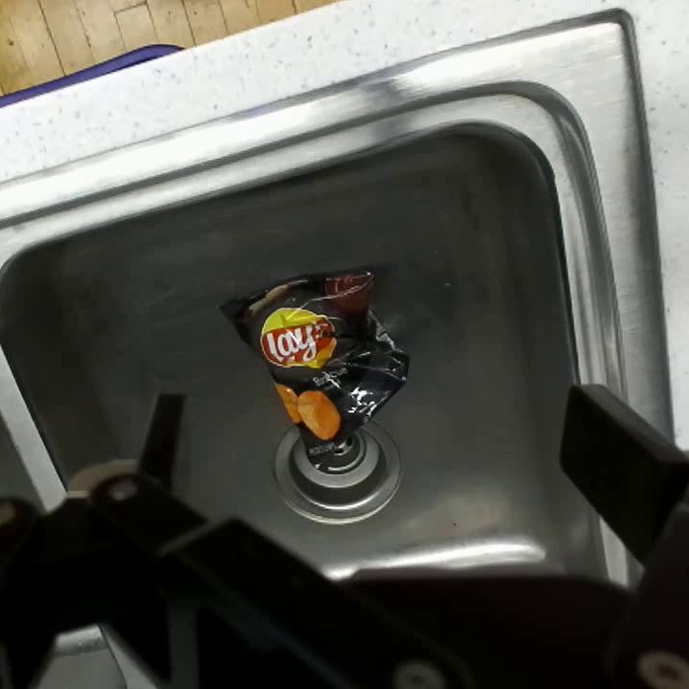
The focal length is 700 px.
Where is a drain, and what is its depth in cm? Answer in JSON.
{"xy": [344, 500], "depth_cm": 65.2}
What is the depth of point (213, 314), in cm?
57.7
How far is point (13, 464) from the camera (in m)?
0.656
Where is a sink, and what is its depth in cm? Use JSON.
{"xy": [468, 336], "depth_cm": 56.7}
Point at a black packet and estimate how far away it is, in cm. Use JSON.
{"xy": [339, 358], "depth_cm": 53.9}
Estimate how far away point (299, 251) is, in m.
0.552
